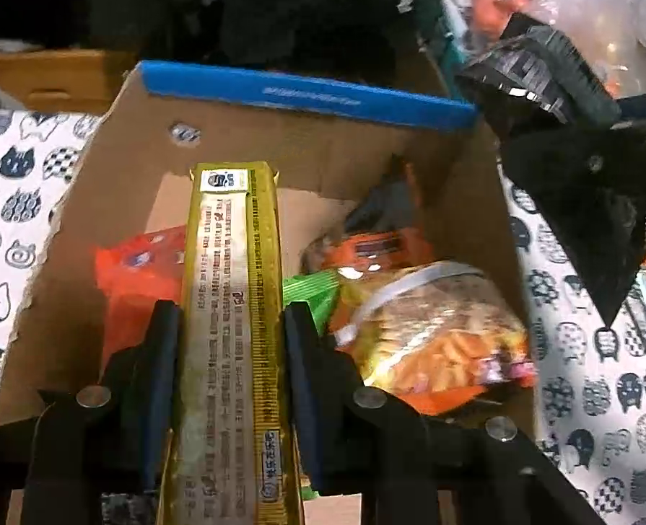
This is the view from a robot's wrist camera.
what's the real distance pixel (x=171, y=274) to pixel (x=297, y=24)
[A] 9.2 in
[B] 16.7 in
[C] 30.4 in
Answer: [B] 16.7 in
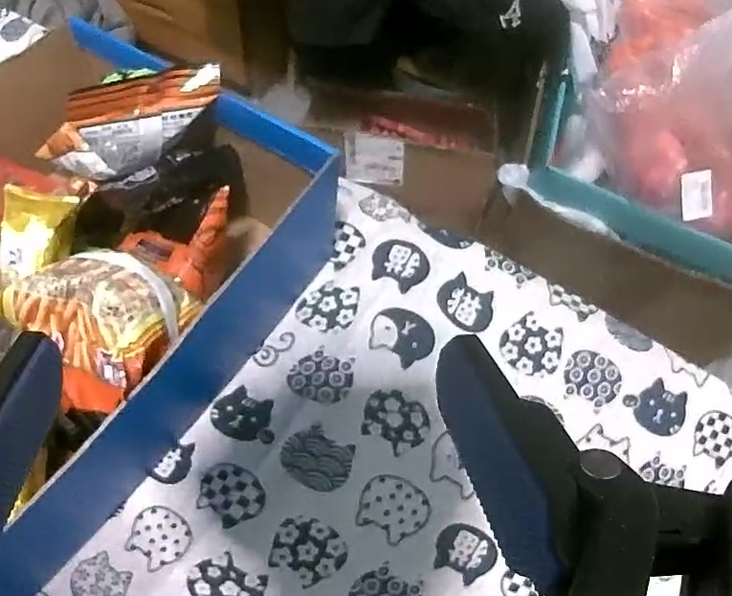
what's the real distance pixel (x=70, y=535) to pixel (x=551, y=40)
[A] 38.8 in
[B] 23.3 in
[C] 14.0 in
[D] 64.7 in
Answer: [B] 23.3 in
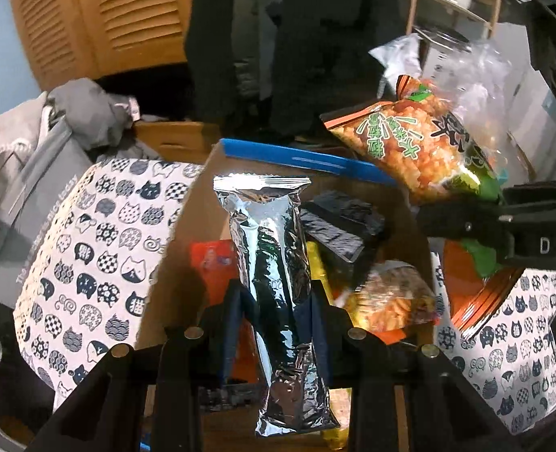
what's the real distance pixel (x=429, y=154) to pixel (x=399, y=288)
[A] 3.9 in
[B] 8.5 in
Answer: [A] 3.9 in
